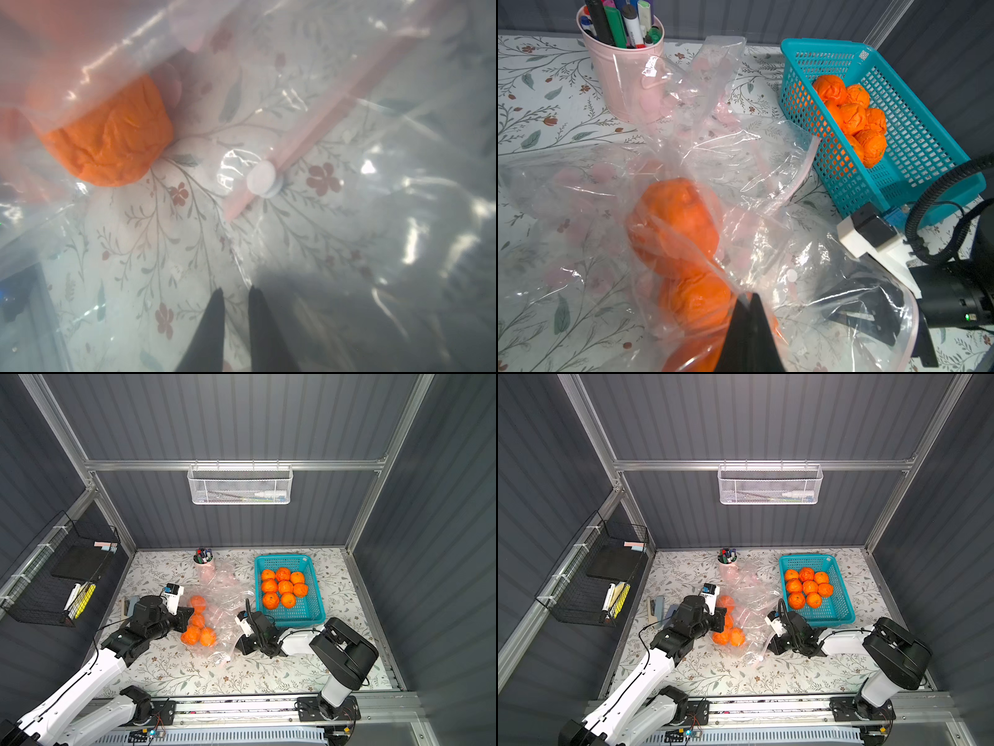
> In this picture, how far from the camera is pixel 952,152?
About 0.379 m.
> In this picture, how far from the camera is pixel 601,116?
About 0.319 m.
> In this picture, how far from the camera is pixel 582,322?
About 0.213 m.
